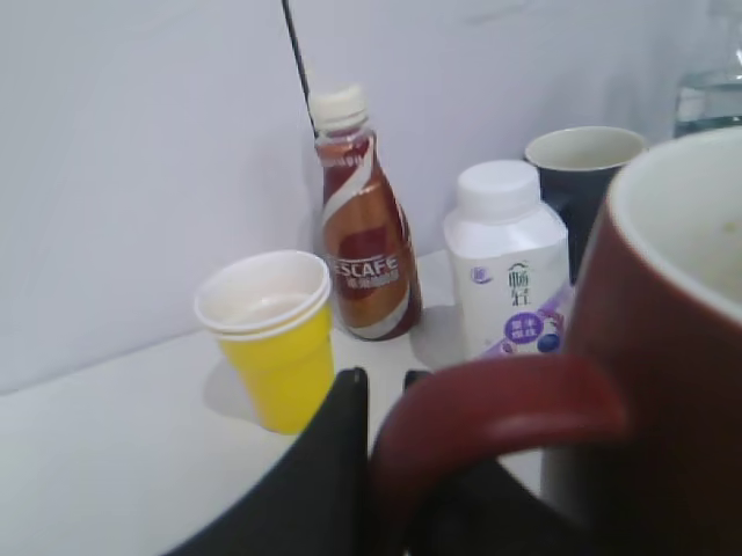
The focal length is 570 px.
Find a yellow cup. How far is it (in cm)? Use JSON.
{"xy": [263, 307], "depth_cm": 33.0}
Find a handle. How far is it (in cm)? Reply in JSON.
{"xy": [465, 433], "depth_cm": 6.9}
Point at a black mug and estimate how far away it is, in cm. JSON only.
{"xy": [575, 190], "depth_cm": 35.5}
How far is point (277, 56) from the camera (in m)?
0.363
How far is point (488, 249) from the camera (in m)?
0.270
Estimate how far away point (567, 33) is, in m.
0.427
